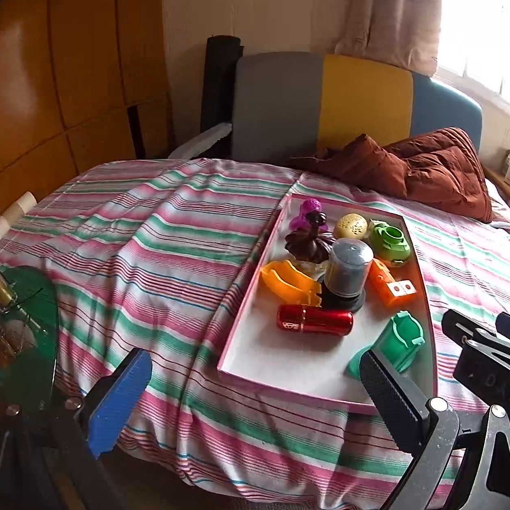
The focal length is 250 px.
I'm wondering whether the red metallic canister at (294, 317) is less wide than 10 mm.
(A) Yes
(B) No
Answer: (B)
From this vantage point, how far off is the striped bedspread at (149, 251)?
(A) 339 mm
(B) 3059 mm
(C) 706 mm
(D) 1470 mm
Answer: (A)
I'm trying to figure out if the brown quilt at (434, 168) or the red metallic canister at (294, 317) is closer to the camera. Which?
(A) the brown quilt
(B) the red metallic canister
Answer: (B)
